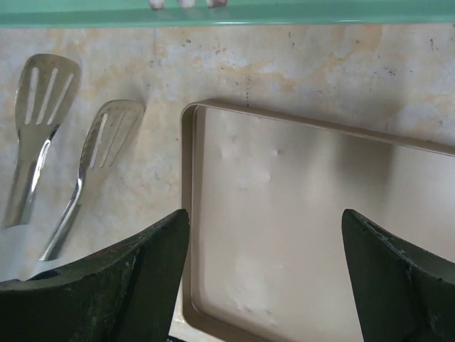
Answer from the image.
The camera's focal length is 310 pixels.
- Suppose the left side of the image were blacked out. Would the part of the green tray at (312, 14) be hidden?
A: yes
B: no
- B: no
- Which side of the green tray at (312, 14) do I nudge, left or right, so it ends up farther from the middle of the image?
A: right
B: left
- B: left
